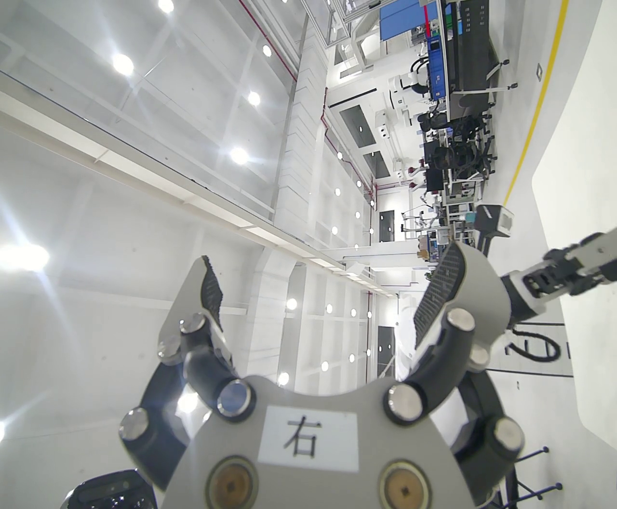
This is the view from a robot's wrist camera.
Which object, the spot at (x=360, y=334) or the spot at (x=87, y=21), has more distance to the camera? spot at (x=360, y=334)
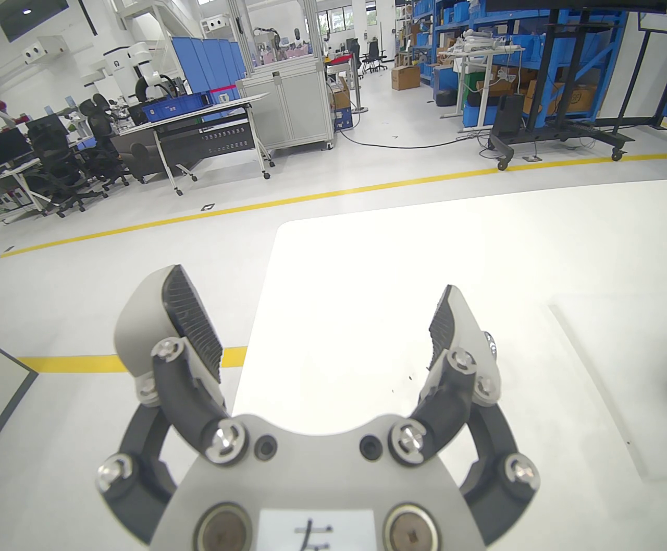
Which object, the spot at (x=563, y=239) or the spot at (x=402, y=115), has more distance to the camera? spot at (x=402, y=115)
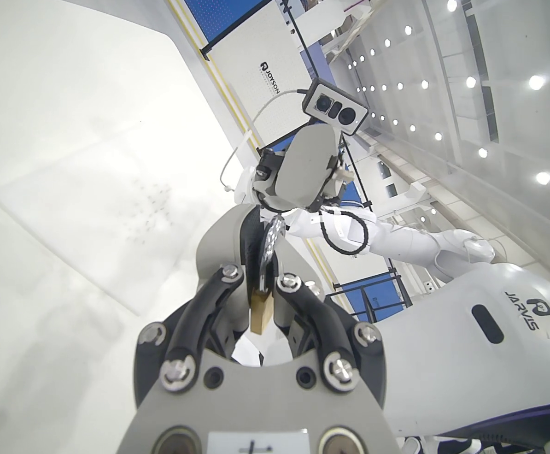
Which object, the spot at (x=85, y=166) or the spot at (x=155, y=165), has more distance to the camera? spot at (x=155, y=165)
